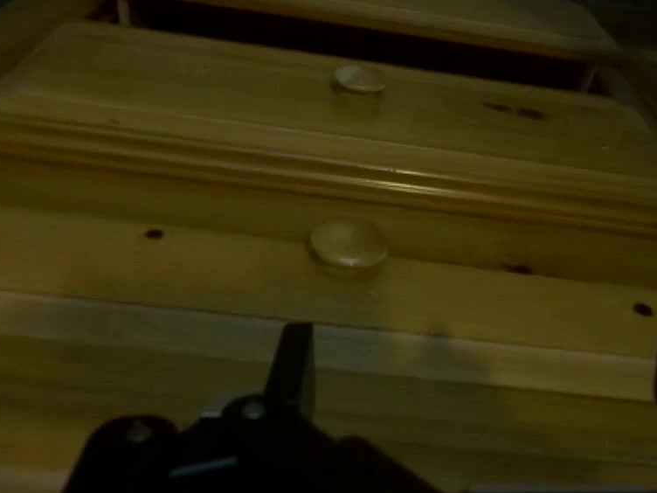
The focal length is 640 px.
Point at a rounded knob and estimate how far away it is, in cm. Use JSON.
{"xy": [347, 239], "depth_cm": 36.8}
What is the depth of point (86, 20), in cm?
59.7
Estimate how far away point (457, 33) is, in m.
0.631
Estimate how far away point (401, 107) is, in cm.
51.4
